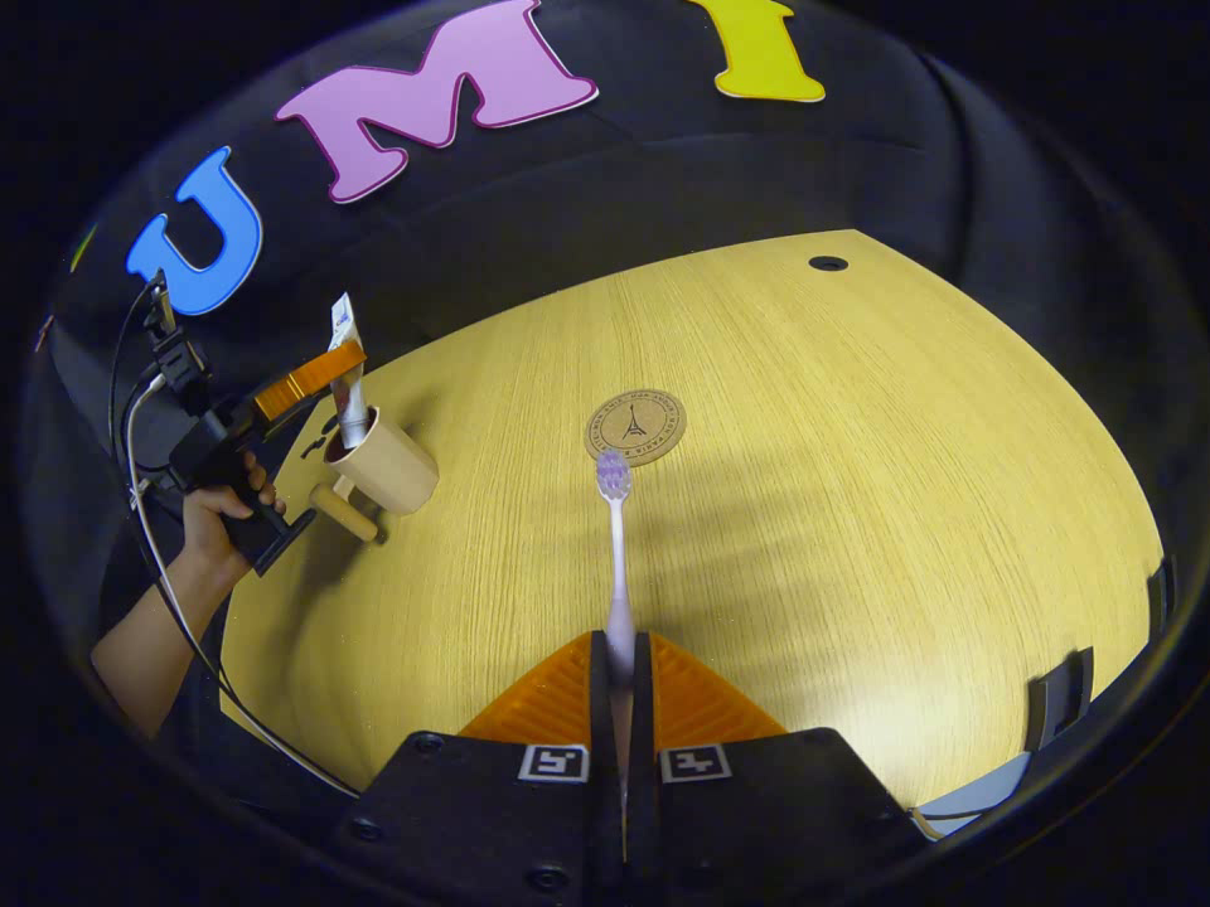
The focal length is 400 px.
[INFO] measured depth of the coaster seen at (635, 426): 35.0 cm
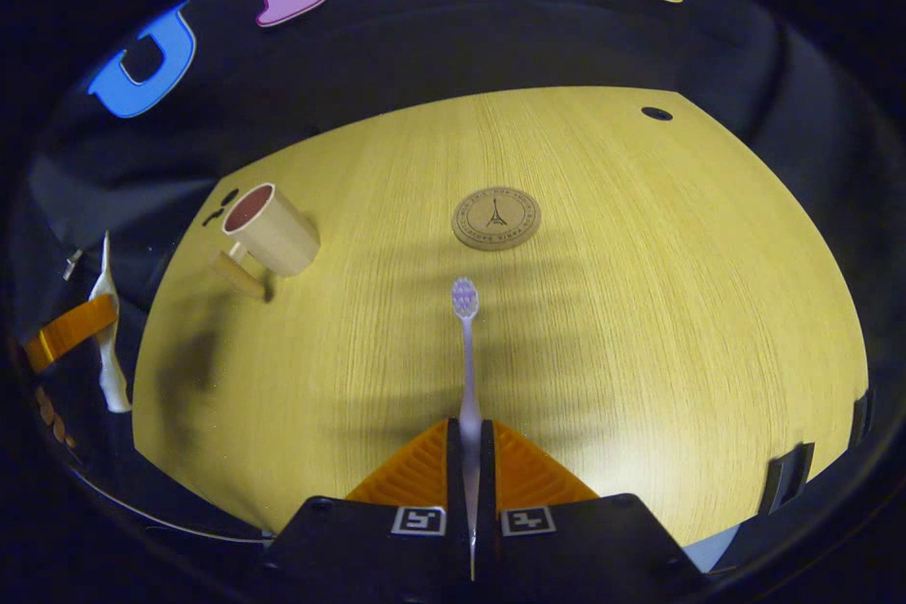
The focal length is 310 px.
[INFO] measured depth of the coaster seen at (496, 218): 30.9 cm
